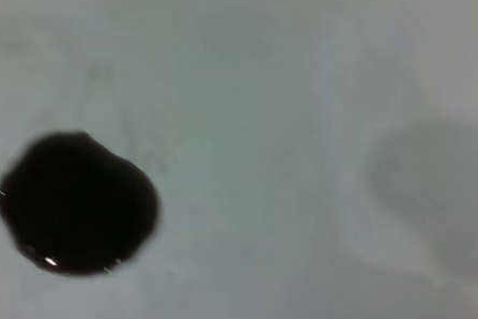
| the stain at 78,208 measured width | 1.8 in |
